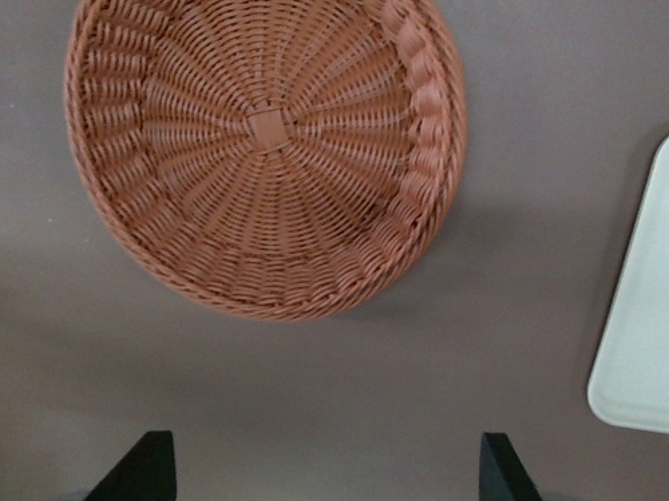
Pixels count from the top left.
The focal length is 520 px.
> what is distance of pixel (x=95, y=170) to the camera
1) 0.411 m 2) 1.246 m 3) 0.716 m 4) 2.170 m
1
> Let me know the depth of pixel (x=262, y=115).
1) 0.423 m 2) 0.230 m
1
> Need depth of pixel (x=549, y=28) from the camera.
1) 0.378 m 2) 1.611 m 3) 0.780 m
1
